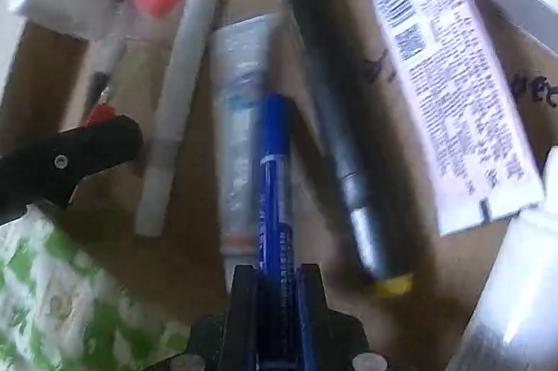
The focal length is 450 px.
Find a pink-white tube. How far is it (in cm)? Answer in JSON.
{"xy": [446, 76], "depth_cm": 11.3}
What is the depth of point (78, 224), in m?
0.207
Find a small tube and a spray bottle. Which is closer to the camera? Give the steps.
Small tube: at (239, 120), depth ≈ 15.4 cm
Spray bottle: at (547, 241), depth ≈ 8.5 cm
Depths: 8.5 < 15.4
Closer to the camera: spray bottle
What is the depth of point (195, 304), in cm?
16.6
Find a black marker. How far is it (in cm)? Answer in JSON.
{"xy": [327, 98], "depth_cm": 13.2}
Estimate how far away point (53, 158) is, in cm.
13.7
